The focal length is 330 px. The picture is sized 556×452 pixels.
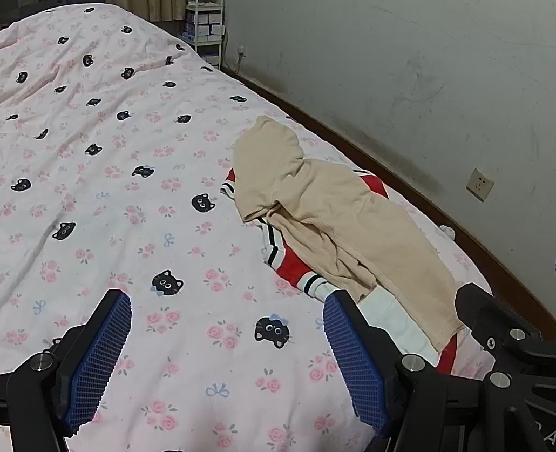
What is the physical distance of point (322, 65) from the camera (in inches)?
54.30

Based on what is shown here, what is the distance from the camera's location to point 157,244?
13.99 inches

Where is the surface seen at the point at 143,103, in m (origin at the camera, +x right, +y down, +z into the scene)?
(-0.255, -0.239, 0.573)

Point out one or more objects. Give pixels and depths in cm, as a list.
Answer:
- pink cat-print duvet [34,196]: 37.0 cm

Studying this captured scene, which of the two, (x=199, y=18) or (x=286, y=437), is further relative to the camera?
(x=199, y=18)

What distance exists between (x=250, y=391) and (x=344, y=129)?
136.0 centimetres

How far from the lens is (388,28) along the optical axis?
104.2 cm

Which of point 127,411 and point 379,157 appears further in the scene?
point 379,157

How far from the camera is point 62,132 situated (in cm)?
48.1

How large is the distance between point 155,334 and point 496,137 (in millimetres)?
1113

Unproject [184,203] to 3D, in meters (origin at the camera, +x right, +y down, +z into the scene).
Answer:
(-0.117, -0.028, 0.406)

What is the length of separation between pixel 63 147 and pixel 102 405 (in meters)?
0.42

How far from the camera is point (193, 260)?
343 millimetres

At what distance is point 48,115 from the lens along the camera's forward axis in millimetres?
509

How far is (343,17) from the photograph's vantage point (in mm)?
1170

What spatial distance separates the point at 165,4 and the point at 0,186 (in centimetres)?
183.9

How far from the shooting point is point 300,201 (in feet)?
1.25

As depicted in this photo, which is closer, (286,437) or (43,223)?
(286,437)
